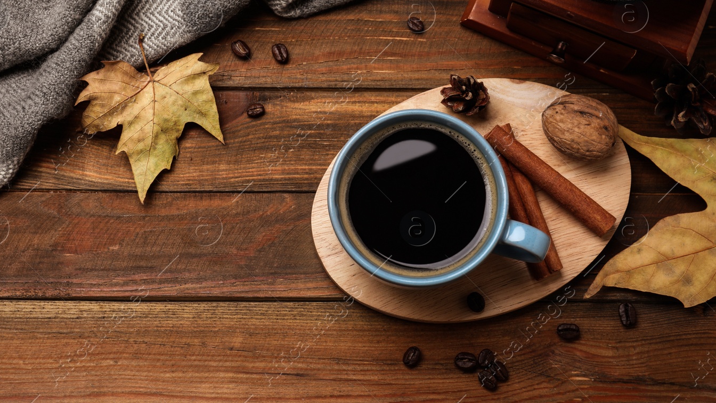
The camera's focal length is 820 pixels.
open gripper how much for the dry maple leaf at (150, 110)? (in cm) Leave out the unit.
7.1

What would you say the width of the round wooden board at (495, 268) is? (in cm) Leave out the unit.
16.0

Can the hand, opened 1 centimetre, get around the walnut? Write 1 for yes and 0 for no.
0

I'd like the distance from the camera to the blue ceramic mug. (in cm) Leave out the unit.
38.8

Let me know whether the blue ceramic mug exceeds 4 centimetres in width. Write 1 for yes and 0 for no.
1

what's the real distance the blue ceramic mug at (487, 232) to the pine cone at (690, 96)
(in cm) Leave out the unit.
14.2

